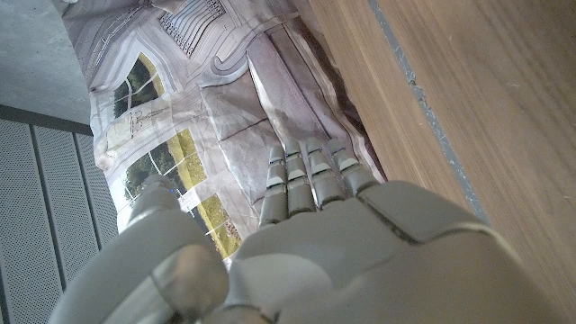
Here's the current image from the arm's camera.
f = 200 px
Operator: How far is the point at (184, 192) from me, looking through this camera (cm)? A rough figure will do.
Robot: approximately 53 centimetres
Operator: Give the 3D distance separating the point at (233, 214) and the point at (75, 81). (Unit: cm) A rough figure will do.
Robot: approximately 124 centimetres
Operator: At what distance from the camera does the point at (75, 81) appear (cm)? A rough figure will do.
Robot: approximately 107 centimetres
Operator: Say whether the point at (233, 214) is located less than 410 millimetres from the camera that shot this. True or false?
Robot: false
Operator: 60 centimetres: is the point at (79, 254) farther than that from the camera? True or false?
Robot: true
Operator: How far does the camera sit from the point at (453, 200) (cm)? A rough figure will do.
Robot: approximately 27 centimetres
